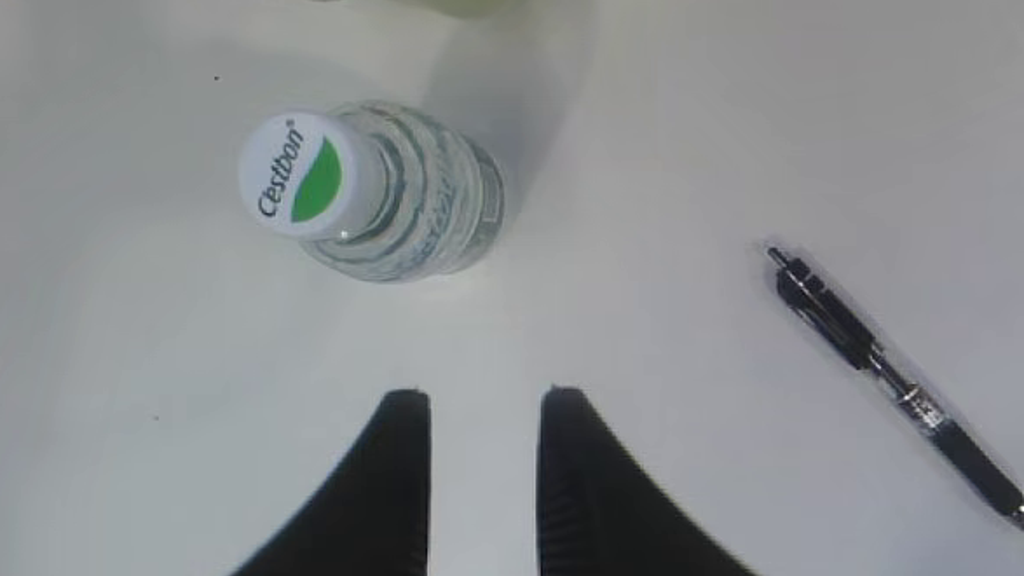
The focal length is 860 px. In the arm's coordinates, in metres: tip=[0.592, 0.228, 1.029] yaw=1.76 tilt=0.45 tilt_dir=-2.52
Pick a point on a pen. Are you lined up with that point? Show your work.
Pen: pixel (801, 288)
Spot straight below the gripper: (591, 321)
Gap right in the picture ≈ 0.083 m
Gap up in the picture ≈ 0.016 m
Picture right, in the arm's axes = (cos(yaw), sin(yaw)) = (cos(1.76), sin(1.76)) = (-0.188, 0.982)
Picture up, in the arm's axes = (-sin(yaw), cos(yaw)) = (-0.982, -0.188)
Move = gap right × picture right + gap up × picture up = 0.083 × (-0.188, 0.982) + 0.016 × (-0.982, -0.188) = (-0.031, 0.078) m
New position = tip + move = (0.592, 0.228) + (-0.031, 0.078) = (0.561, 0.306) m
Distance to move = √((-0.031)² + 0.078²) = 0.084 m
Lined up (within 0.02 m)? 0.084 ≥ 0.02, so no
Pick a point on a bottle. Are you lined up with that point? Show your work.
Bottle: pixel (389, 198)
Spot straight below the gripper: (591, 321)
Gap right in the picture ≈ -0.044 m
Gap up in the picture ≈ 0.043 m
Picture right, in the arm's axes = (cos(yaw), sin(yaw)) = (cos(1.76), sin(1.76)) = (-0.188, 0.982)
Picture up, in the arm's axes = (-sin(yaw), cos(yaw)) = (-0.982, -0.188)
Move = gap right × picture right + gap up × picture up = -0.044 × (-0.188, 0.982) + 0.043 × (-0.982, -0.188) = (-0.034, -0.051) m
New position = tip + move = (0.592, 0.228) + (-0.034, -0.051) = (0.558, 0.177) m
Distance to move = √((-0.034)² + (-0.051)²) = 0.061 m
Lined up (within 0.02 m)? 0.061 ≥ 0.02, so no
